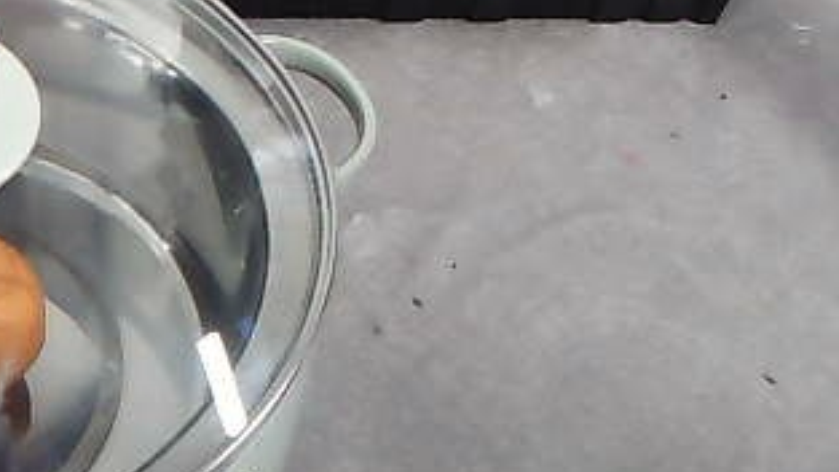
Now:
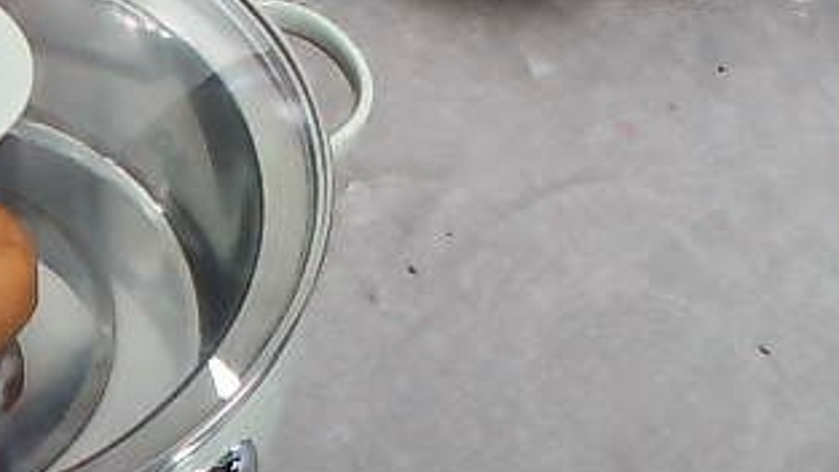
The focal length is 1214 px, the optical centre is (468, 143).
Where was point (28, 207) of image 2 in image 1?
[34, 246]
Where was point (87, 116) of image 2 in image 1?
[93, 154]
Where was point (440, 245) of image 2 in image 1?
[445, 276]
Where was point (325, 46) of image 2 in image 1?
[327, 81]
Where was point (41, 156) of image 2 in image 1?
[48, 195]
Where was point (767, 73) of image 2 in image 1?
[769, 101]
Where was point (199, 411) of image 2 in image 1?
[204, 451]
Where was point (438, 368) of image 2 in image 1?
[443, 401]
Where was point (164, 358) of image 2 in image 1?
[170, 396]
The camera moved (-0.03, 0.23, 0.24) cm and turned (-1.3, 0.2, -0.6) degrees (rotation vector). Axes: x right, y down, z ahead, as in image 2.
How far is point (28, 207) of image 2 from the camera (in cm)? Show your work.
In image 1: (34, 246)
Lens distortion: small
With the camera's turn undone = (34, 246) rotated by (1.3, -0.2, 0.6) degrees = (29, 214)
Parallax in y = 214 − 207 = 7 px, too small to triangulate
Depth by eye ≈ 43.8 cm
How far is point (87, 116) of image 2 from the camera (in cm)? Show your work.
In image 1: (93, 154)
Lens distortion: small
With the camera's turn undone = (93, 154) rotated by (1.3, -0.2, 0.6) degrees = (88, 122)
Parallax in y = 122 − 116 = 6 px, too small to triangulate
Depth by eye ≈ 43.3 cm
